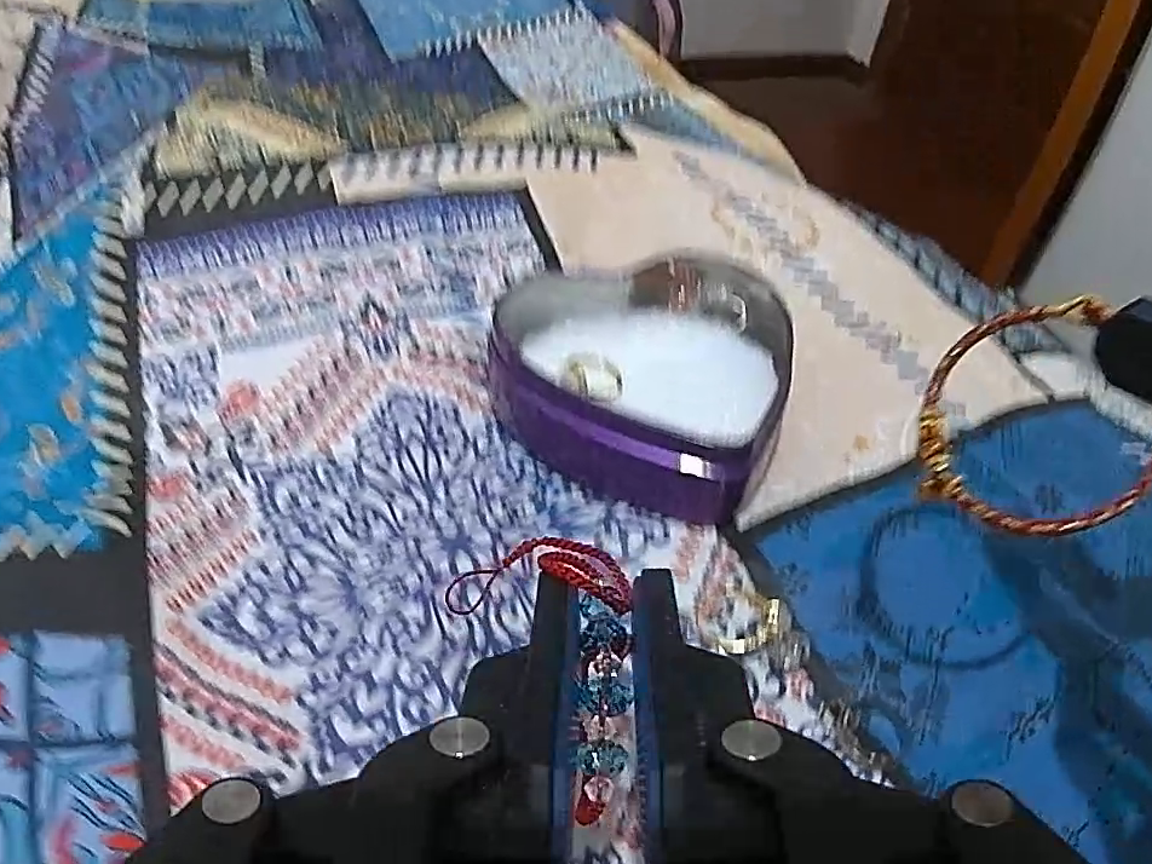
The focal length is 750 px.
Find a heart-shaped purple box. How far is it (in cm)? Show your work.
Location: (632, 460)
Edges: (491, 329), (782, 412)
Apparent size = √((782 - 491)² + (412 - 329)²) = 303 px
Physical size ≈ 9.1 cm
Distance = focal length · physical size / apparent size = 750 · 9.1 / 303 = 22.5 cm
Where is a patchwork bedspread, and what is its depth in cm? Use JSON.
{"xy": [148, 454], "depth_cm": 20.7}
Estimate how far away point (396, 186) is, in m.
0.299
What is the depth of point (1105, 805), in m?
0.155
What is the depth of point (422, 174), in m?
0.307
